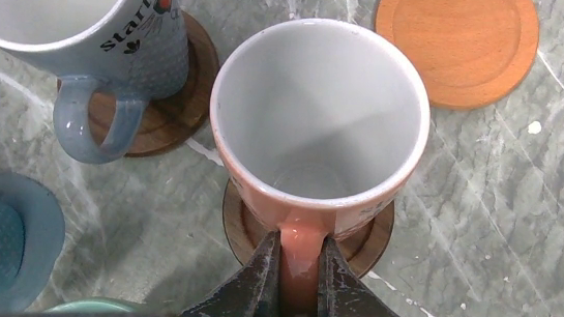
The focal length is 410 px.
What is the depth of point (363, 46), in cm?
13.8
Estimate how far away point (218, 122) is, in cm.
12.4
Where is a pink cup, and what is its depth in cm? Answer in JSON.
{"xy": [320, 107], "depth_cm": 16.3}
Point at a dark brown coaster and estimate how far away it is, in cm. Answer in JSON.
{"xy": [363, 247], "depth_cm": 20.9}
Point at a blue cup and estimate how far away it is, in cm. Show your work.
Location: (11, 237)
Edge pixels: (8, 205), (8, 287)
Size in the image = 287 - 205 = 82 px
Actual size ~ 4.3 cm
Distance = focal length * actual size / size in the image = 410 * 4.3 / 82 = 21.5 cm
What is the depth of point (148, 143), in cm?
21.8
